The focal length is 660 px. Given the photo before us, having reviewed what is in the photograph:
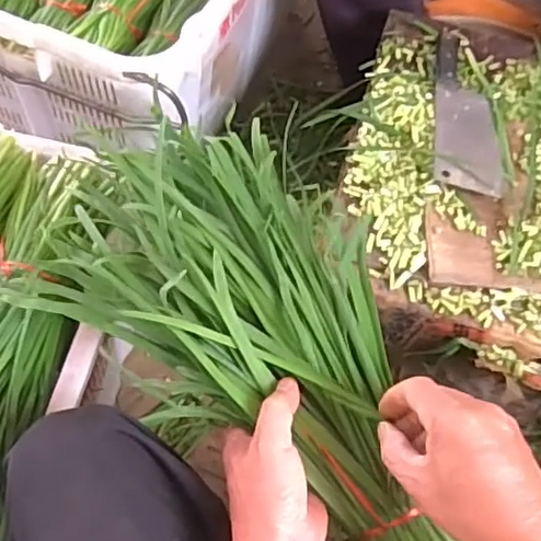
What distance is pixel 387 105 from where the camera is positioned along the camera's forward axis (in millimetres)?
865

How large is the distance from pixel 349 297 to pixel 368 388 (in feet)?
0.243

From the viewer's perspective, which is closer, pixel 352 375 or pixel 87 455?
pixel 87 455

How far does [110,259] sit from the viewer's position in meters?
0.506

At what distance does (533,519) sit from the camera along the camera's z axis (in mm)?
406

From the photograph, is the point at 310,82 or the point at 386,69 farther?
the point at 310,82

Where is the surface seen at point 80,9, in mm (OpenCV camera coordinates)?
(-265, -362, 897)

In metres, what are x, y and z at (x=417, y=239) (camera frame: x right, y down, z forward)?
(0.166, -0.035, 0.774)

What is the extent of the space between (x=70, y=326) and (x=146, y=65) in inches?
14.73

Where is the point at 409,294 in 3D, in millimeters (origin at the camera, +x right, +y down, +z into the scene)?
(152, 27, 752)

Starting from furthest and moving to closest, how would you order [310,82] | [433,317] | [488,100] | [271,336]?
[310,82], [488,100], [433,317], [271,336]

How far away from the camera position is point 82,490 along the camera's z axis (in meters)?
0.426

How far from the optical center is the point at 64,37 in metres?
0.772

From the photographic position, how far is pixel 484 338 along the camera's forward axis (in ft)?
2.472

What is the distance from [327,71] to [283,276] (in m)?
0.896

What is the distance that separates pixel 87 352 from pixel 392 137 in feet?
1.564

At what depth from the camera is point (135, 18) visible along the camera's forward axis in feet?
2.883

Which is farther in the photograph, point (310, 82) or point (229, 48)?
point (310, 82)

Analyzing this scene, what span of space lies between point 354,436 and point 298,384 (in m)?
0.057

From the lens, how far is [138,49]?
0.861 meters

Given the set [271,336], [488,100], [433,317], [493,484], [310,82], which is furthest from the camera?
[310,82]

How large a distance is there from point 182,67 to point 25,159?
0.287 m

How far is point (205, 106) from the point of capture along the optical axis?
966 millimetres
